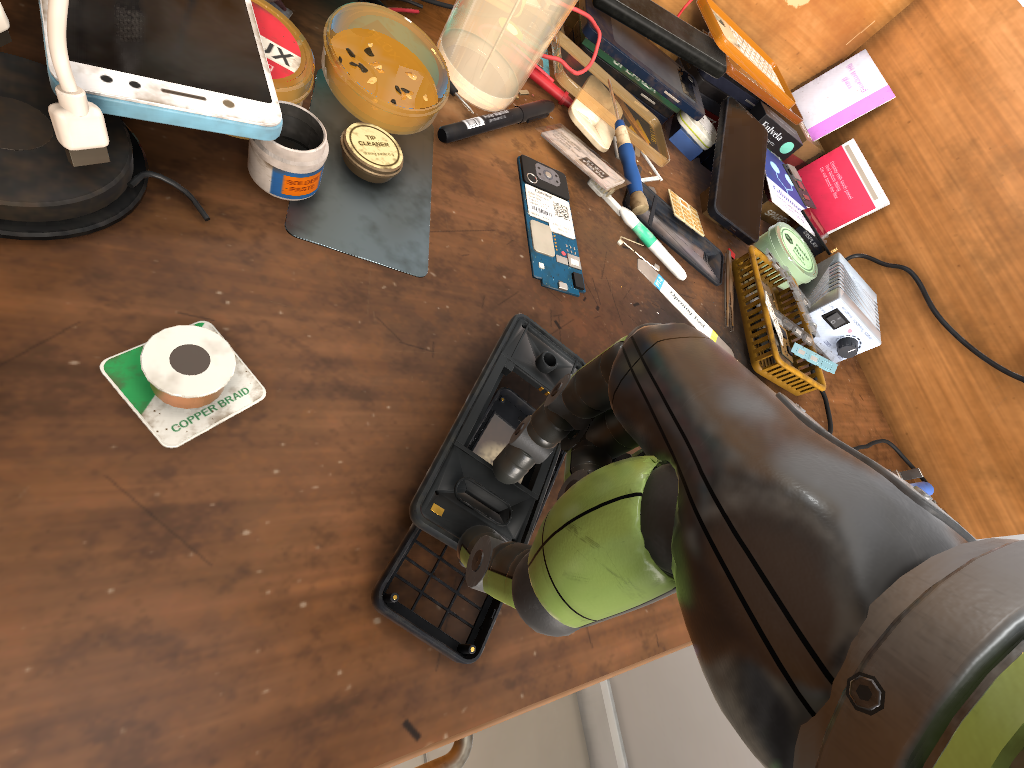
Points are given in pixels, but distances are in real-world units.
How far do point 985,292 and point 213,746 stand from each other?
68.3cm

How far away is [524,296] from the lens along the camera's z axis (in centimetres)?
30.3

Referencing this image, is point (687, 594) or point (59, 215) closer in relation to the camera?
point (687, 594)

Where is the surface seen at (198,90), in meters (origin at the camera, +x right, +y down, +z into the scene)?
(-0.122, -0.114, 0.188)

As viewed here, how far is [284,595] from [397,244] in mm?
177

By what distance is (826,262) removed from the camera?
1.758 ft

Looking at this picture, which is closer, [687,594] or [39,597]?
[687,594]

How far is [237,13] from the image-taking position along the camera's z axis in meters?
0.213

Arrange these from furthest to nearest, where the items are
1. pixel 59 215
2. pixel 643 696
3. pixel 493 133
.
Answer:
pixel 643 696
pixel 493 133
pixel 59 215

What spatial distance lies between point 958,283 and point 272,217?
63.3 centimetres

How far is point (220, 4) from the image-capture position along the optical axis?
0.690 ft

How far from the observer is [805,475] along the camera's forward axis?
7.5 cm

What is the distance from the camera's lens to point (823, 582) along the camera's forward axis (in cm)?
6.4

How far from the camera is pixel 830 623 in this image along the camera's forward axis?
0.202ft

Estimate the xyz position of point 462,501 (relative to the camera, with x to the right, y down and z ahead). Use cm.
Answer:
(-2.0, 4.7, 19.2)

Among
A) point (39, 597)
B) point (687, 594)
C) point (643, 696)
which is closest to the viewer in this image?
point (687, 594)

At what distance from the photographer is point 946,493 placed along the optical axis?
1.634 ft

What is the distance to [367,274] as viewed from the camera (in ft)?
0.809

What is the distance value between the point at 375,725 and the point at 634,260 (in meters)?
0.343

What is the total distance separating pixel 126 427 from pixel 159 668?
7.9 centimetres

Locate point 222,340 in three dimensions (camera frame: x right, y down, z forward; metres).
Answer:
(-0.106, -0.016, 0.178)

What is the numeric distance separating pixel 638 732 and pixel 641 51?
1.077m

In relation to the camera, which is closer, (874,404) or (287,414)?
(287,414)
